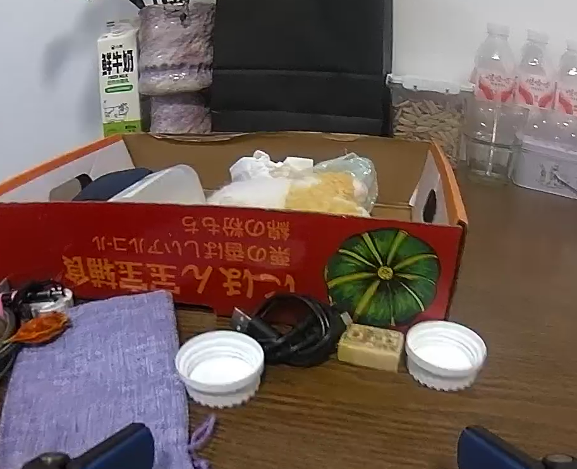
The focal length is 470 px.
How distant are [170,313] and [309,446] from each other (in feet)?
0.367

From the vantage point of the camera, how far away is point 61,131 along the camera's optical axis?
939 mm

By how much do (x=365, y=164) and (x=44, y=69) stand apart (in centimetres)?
84.8

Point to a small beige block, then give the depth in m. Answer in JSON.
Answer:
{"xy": [371, 346], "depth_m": 0.230}

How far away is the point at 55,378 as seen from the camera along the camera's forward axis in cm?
21.2

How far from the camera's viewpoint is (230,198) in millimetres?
336

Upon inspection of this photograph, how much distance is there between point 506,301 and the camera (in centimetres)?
29.7

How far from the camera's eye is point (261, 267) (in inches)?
10.02

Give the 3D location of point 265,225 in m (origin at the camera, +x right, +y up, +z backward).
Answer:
(-0.012, 0.005, -0.243)

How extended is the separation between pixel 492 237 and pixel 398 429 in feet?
0.880

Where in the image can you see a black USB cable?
(301, 330)

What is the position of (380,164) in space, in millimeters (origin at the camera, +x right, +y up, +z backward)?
(87, 69, -445)

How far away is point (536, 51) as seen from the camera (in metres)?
0.606

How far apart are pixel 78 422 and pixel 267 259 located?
0.127 metres

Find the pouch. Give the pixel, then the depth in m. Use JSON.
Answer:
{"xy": [92, 385], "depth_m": 0.207}

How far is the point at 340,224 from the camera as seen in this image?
0.767ft

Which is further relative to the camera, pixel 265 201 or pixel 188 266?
pixel 265 201

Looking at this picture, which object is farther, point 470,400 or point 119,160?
point 119,160

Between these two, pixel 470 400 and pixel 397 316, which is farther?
pixel 397 316

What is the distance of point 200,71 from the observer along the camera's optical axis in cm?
70.0
